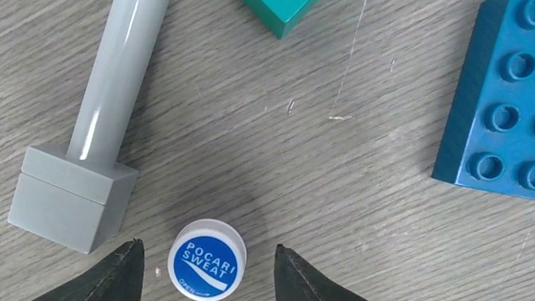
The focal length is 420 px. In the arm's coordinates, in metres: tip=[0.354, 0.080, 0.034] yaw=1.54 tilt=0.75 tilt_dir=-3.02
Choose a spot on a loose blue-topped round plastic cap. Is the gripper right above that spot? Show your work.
Loose blue-topped round plastic cap: at (208, 262)
Spot straight below the gripper: (208, 251)
Error right in the picture ≈ 0.000 m
Error up in the picture ≈ -0.004 m
Picture right, in the arm's axes = (cos(yaw), sin(yaw)) = (cos(1.54), sin(1.54)) = (0.031, 1.000)
Picture up, in the arm's axes = (-sin(yaw), cos(yaw)) = (-1.000, 0.031)
Move = error right · picture right + error up · picture up = 0.000 · (0.031, 1.000) + (-0.004) · (-1.000, 0.031) = (0.004, 0.000) m
Target = tip + move = (0.354, 0.080) + (0.004, 0.000) = (0.358, 0.080) m
Distance to move = √(0.004² + 0.000²) = 0.004 m
Lined up (within 0.02 m)? 0.004 < 0.02, so yes
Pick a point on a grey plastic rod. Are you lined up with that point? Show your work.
Grey plastic rod: at (113, 74)
Spot straight below the gripper: (208, 251)
Error right in the picture ≈ -0.030 m
Error up in the picture ≈ 0.062 m
Picture right, in the arm's axes = (cos(yaw), sin(yaw)) = (cos(1.54), sin(1.54)) = (0.031, 1.000)
Picture up, in the arm's axes = (-sin(yaw), cos(yaw)) = (-1.000, 0.031)
Move = error right · picture right + error up · picture up = -0.030 · (0.031, 1.000) + 0.062 · (-1.000, 0.031) = (-0.063, -0.028) m
Target = tip + move = (0.354, 0.080) + (-0.063, -0.028) = (0.291, 0.052) m
Distance to move = √((-0.063)² + (-0.028)²) = 0.069 m
Lined up (within 0.02 m)? 0.069 ≥ 0.02, so no
